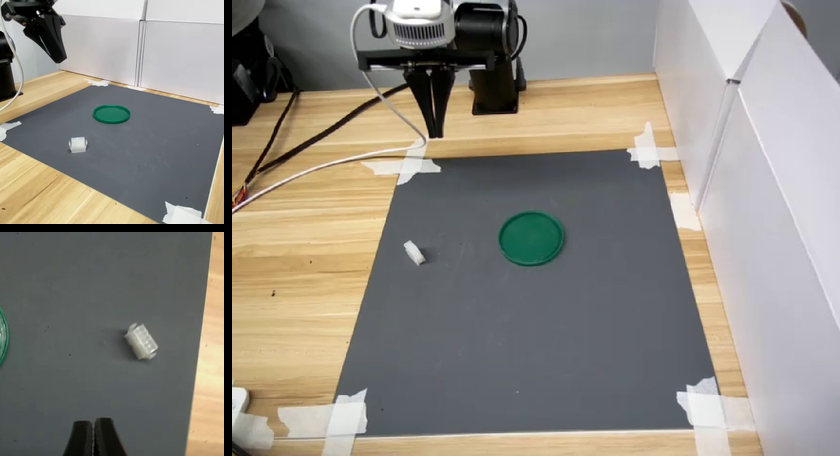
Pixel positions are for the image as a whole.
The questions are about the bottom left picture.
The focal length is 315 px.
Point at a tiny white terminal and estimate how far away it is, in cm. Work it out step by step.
Position in the image: (141, 342)
Opposite edges: (130, 326), (151, 358)
Size in pixels = √((151 − 130)² + (358 − 326)²) = 38 px
Actual size ≈ 3.2 cm
Depth = focal length × actual size / size in pixels = 315 × 3.2 / 38 = 26.5 cm
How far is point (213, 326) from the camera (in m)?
0.28
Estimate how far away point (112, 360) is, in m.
0.27
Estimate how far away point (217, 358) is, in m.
0.28
